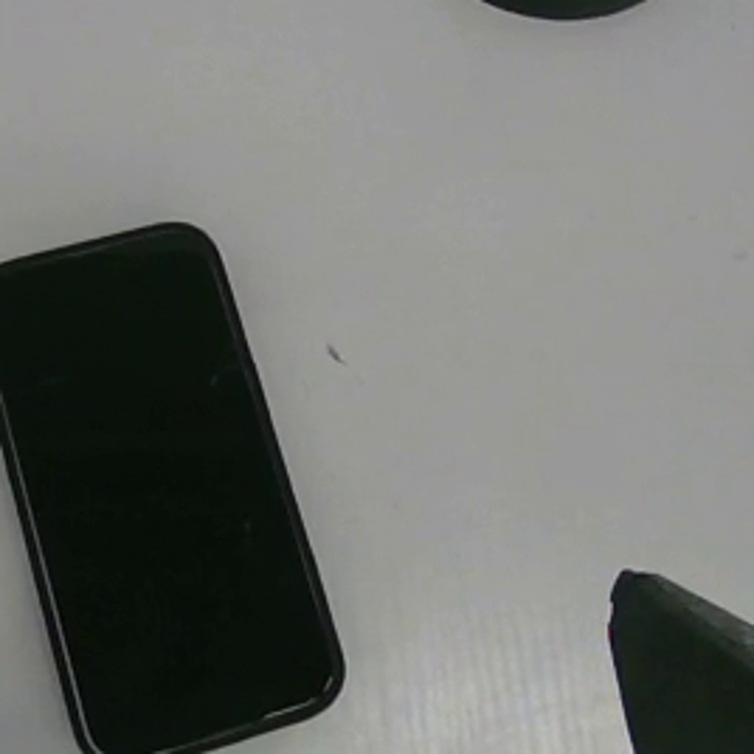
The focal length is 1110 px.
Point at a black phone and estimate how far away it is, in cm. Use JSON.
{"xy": [153, 496], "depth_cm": 31.0}
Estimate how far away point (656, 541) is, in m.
0.327
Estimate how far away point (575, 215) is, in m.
0.350
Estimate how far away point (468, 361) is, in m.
0.336
